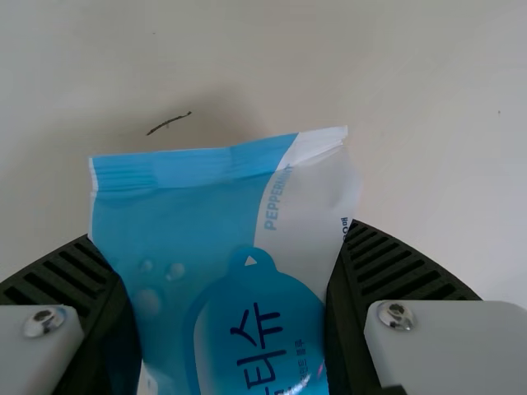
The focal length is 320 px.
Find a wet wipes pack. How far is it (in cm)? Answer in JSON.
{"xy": [206, 197], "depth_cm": 9.6}
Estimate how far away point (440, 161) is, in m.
0.18
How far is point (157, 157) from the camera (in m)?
0.10
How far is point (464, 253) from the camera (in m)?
0.19
